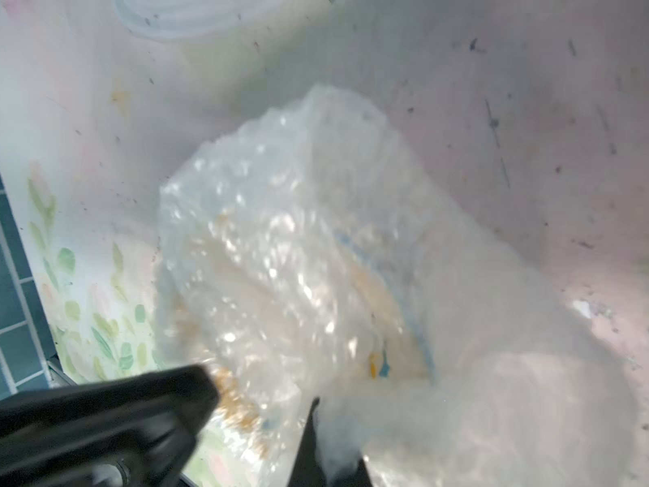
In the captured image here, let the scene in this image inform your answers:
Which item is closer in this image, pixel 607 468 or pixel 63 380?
pixel 607 468

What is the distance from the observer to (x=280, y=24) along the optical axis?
0.13 meters

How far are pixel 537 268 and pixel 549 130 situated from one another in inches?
1.90

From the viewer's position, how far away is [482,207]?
113 millimetres

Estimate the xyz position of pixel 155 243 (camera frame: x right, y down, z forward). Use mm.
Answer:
(-142, 0, 225)

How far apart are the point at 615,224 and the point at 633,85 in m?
0.04

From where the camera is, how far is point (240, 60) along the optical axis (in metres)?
0.15

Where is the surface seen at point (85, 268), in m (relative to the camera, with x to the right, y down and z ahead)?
(-0.270, 0.026, 0.301)

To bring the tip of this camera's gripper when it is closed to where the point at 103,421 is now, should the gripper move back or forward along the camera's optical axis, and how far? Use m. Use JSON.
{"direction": "back", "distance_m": 0.017}

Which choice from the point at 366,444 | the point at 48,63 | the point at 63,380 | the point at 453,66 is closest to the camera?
the point at 366,444

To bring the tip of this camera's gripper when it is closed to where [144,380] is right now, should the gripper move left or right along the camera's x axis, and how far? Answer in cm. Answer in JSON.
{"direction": "left", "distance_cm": 6.1}

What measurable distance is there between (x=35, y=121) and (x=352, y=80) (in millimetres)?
341

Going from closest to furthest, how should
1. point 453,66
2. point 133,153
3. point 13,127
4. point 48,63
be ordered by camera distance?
1. point 453,66
2. point 133,153
3. point 48,63
4. point 13,127

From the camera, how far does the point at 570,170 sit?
98mm

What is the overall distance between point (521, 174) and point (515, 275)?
0.04m

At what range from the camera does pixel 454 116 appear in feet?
0.36

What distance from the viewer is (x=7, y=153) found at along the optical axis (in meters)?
0.32

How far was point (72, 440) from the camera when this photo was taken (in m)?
0.07

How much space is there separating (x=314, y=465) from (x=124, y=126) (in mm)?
247

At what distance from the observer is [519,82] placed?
0.10 meters

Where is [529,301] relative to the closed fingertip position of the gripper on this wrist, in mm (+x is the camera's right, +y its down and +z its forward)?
(85, -30, 19)

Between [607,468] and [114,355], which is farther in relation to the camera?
[114,355]

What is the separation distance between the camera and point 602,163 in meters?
0.09

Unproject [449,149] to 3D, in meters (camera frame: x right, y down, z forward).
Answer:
(0.051, -0.036, 0.113)

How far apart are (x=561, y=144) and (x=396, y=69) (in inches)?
2.59

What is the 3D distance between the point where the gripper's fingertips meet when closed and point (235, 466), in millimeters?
233
